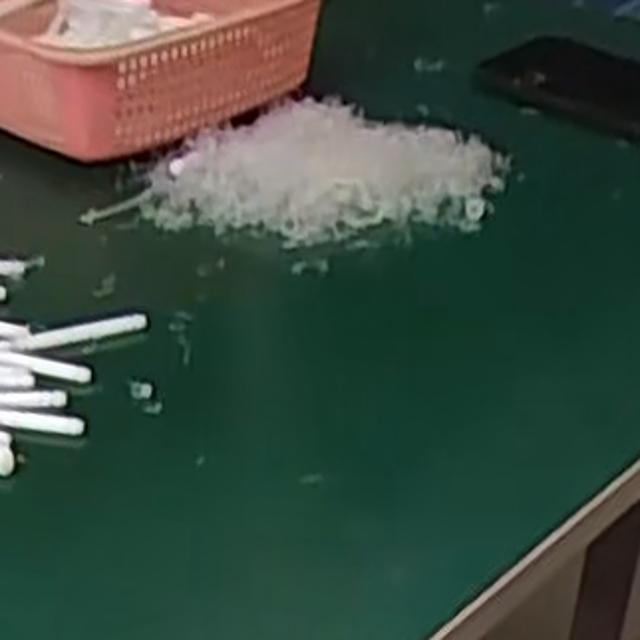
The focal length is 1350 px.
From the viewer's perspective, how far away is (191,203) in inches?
26.33

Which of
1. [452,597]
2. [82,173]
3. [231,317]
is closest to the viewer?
[452,597]

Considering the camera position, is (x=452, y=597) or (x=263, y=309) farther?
(x=263, y=309)

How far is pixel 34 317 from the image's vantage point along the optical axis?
22.98 inches

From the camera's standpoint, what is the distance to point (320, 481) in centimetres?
49.6

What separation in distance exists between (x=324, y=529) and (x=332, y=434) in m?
0.052

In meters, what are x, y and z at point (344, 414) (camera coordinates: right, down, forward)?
(0.010, 0.037, 0.537)

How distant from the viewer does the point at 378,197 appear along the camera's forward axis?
2.199ft

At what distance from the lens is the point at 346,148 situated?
69.1 cm

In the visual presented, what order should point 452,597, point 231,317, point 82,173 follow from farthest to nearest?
point 82,173, point 231,317, point 452,597

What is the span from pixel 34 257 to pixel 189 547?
214 mm

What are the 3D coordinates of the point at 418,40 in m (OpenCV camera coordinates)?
(0.058, -0.168, 0.852)

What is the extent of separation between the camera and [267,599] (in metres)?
0.448

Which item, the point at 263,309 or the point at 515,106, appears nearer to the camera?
the point at 263,309

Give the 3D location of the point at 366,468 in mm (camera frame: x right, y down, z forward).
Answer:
(17, 55, 503)

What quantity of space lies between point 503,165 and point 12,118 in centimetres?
25.3

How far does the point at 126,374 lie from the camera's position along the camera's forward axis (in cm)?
55.2

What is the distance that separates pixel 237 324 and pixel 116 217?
114 millimetres

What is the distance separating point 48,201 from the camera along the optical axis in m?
0.688

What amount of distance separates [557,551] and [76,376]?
0.207 m

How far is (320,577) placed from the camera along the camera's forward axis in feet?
1.505

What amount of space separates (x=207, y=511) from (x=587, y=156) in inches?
12.75
